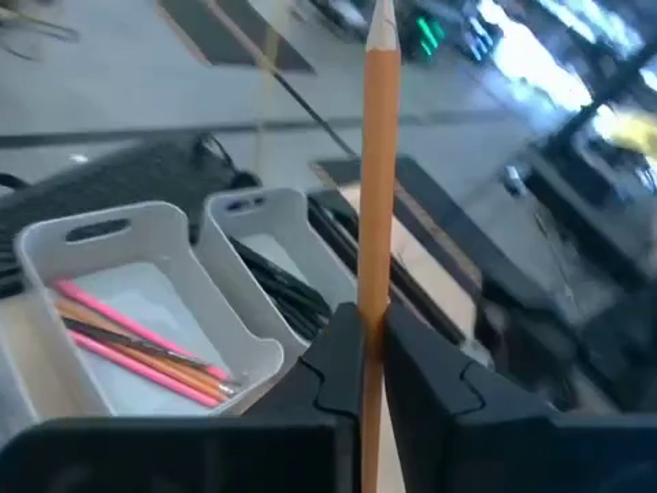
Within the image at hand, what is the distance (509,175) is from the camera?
1000mm

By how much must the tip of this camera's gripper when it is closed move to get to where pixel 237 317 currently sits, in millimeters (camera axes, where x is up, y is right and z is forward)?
(-43, -93, 290)

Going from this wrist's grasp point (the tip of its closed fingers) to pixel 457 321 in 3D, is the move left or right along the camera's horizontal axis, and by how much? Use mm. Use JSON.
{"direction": "right", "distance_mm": 176}

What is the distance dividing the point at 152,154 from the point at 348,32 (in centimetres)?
387.6

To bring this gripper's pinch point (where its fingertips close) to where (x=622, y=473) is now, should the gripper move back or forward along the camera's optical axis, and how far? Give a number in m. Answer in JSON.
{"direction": "back", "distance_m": 0.073}

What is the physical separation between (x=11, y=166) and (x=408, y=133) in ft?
8.270

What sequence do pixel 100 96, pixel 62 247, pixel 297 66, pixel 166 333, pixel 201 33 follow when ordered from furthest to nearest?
pixel 297 66 > pixel 201 33 > pixel 100 96 > pixel 166 333 > pixel 62 247

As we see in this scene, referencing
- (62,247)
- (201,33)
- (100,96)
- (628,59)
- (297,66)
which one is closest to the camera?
(62,247)

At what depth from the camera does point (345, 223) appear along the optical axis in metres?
0.650

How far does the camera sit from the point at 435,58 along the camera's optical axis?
4953 mm

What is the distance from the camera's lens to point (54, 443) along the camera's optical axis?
0.035 meters

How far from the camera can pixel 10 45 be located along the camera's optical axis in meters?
1.896

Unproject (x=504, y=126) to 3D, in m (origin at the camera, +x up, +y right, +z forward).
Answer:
(1.203, 1.767, 4.428)

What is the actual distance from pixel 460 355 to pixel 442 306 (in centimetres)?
59.0

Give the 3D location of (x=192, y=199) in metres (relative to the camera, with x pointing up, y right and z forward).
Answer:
(0.102, -0.293, 0.956)

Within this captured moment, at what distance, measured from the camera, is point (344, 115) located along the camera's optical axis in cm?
307.2

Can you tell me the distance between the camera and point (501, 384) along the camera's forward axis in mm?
66

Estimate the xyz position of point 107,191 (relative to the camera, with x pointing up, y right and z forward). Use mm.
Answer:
(108, -430, 862)

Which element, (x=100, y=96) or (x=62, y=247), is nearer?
(x=62, y=247)

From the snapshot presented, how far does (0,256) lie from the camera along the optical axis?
26.44 inches

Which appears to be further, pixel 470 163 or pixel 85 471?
pixel 470 163

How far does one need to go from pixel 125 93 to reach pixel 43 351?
201.4 cm

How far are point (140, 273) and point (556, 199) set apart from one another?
0.808 metres

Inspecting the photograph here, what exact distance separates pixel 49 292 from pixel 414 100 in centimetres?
383.0

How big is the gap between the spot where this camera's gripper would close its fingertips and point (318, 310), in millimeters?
402

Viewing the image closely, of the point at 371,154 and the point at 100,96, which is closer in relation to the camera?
the point at 371,154

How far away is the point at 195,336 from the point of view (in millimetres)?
427
